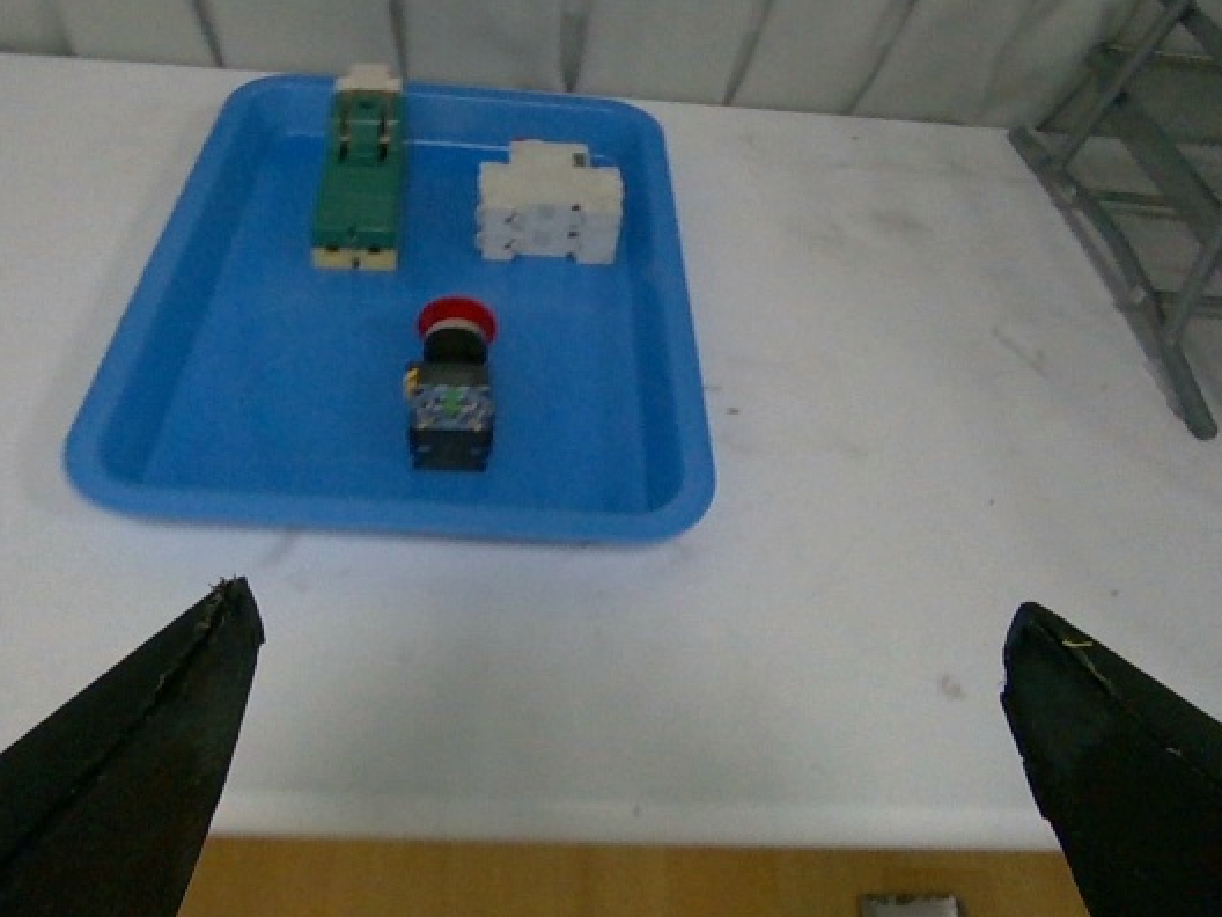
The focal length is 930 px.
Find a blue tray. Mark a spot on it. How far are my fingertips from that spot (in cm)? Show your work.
Where the fingertips would meet: at (615, 594), depth ~ 10.2 cm
Blue tray: at (237, 390), depth ~ 43.3 cm
Ahead = object depth - fingertip depth = 43.3 - 10.2 = 33.1 cm
Right of the fingertips ~ -14.8 cm
Down from the fingertips ~ -2.6 cm
Straight-line distance = sqrt(ahead**2 + right**2 + down**2) = sqrt(33.1**2 + (-14.8)**2 + (-2.6)**2) = 36.4 cm
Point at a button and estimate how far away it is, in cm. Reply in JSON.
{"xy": [454, 390], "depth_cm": 39.9}
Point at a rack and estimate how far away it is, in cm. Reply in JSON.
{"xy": [1160, 135], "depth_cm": 52.3}
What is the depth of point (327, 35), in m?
0.601
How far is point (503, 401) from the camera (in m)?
0.440
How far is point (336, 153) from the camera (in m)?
0.519
